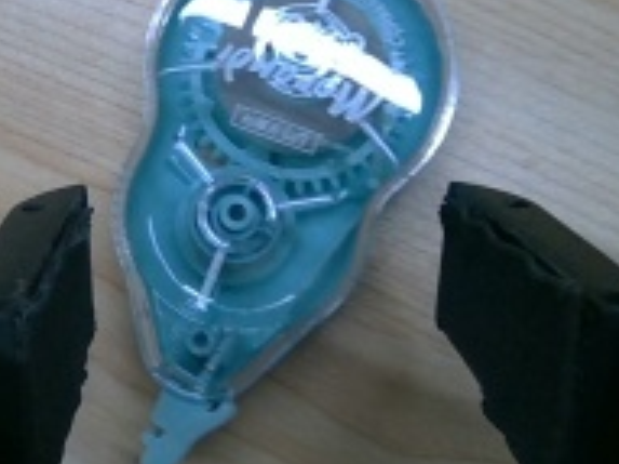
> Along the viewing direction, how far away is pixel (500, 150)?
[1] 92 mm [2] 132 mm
2
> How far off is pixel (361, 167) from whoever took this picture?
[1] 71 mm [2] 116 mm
2
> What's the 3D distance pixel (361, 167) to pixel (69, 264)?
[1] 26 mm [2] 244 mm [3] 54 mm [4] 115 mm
3
